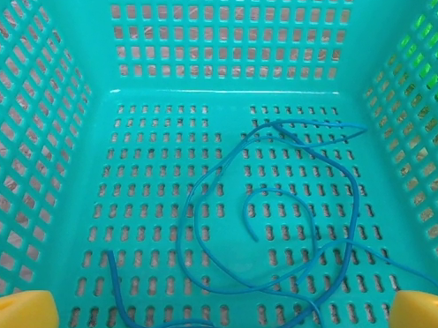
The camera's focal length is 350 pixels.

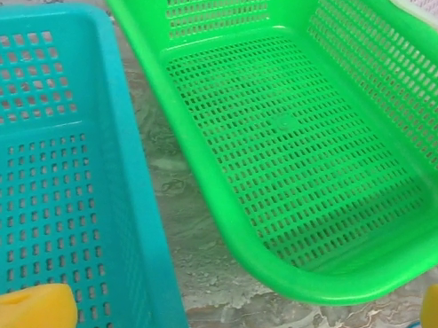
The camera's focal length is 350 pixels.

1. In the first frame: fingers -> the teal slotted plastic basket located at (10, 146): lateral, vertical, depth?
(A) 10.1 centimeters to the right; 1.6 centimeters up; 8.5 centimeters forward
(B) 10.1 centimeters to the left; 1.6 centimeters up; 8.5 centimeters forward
B
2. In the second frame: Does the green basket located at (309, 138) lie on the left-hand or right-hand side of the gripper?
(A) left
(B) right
B
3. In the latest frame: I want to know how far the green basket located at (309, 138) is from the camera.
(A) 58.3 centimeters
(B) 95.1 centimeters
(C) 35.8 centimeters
C
